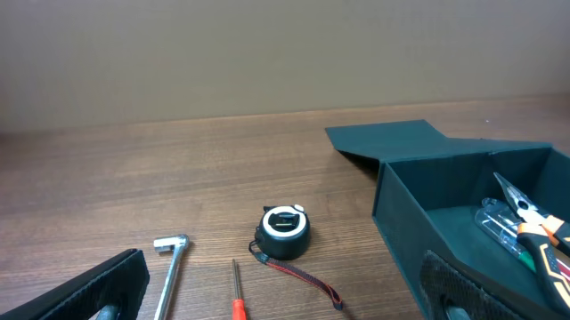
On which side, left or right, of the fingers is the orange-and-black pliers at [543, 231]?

Looks like right.

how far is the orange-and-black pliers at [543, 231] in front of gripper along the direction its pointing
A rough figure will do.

13 cm forward.

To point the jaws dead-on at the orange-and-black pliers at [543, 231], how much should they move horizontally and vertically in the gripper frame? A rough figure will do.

Go 23 cm right and 10 cm down.

